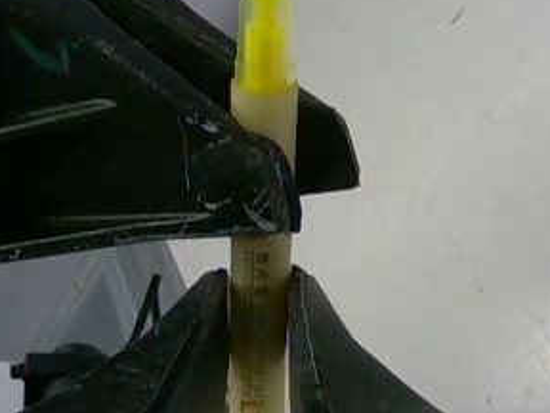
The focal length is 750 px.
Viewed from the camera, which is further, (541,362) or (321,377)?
(541,362)

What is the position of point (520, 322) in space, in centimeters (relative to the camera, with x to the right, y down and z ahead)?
(12.8, 6.0, 38.9)

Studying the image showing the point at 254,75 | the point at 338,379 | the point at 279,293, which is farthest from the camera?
the point at 279,293

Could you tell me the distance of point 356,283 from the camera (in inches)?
19.32

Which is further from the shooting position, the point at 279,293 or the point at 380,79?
the point at 380,79

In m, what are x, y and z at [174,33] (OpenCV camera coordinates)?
(-0.018, -0.030, 0.132)

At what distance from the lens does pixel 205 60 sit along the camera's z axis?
0.426 ft

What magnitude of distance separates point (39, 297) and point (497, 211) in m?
0.56

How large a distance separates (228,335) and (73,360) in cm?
37.7

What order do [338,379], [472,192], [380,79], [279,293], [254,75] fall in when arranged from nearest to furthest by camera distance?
[338,379]
[254,75]
[279,293]
[472,192]
[380,79]

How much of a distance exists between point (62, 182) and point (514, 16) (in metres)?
0.37

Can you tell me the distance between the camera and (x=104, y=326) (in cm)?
74.3

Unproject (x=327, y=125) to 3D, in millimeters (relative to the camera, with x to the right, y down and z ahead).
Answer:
(9, -14, 131)

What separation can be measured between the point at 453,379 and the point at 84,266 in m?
0.50

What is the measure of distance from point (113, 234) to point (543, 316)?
0.30m

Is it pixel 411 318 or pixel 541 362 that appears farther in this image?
pixel 411 318

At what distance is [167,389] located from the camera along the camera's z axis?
9.0 centimetres

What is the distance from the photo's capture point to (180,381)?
0.09m

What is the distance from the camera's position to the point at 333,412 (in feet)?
0.27

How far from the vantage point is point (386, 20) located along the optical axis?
0.54m

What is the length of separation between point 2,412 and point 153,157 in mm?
384

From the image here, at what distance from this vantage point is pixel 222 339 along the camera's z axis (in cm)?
12.8

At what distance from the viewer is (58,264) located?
80.0cm
